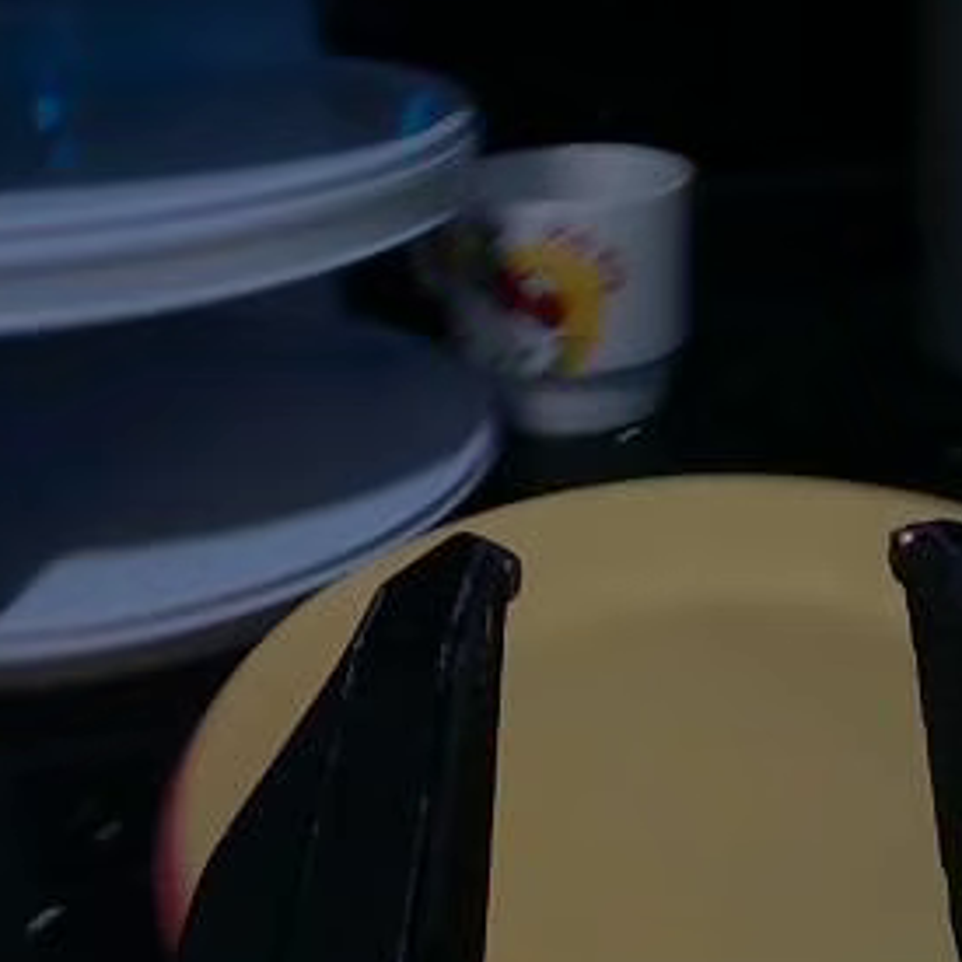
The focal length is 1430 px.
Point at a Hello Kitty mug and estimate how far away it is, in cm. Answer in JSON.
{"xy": [564, 271], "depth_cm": 45.5}
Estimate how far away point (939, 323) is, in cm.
51.8
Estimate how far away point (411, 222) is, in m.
0.375
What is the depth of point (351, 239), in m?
0.358
